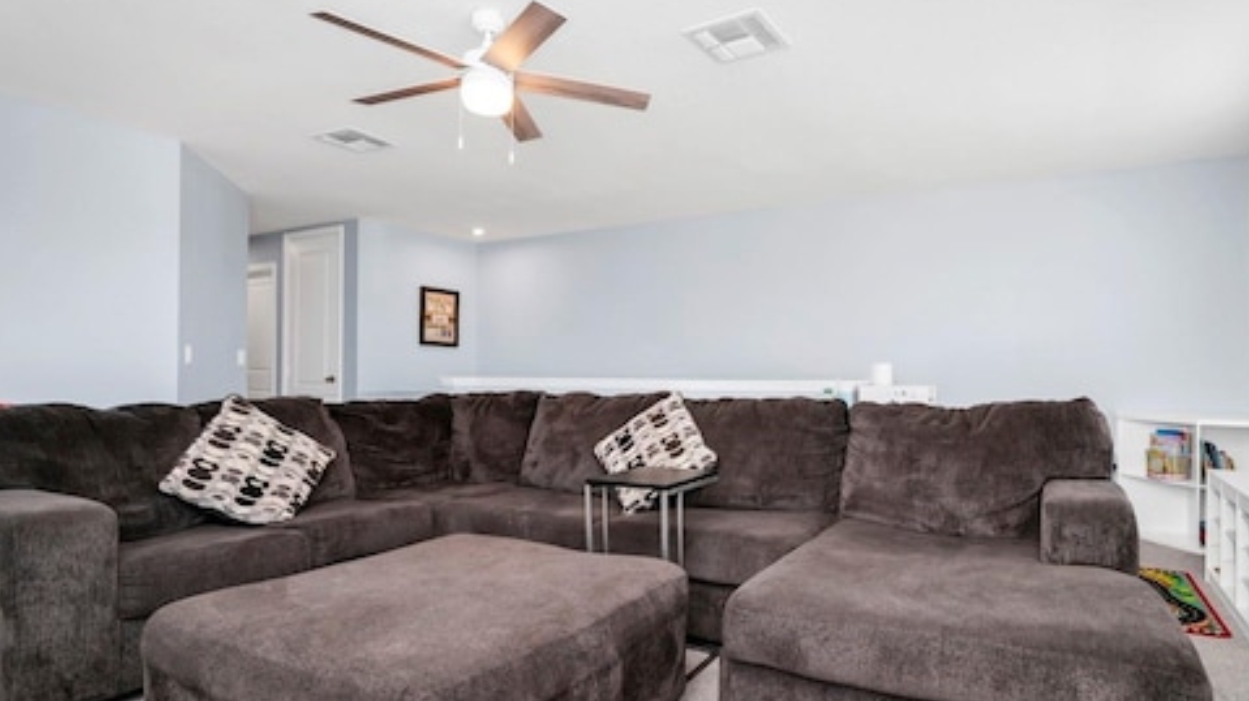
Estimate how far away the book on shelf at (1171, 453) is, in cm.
449.2
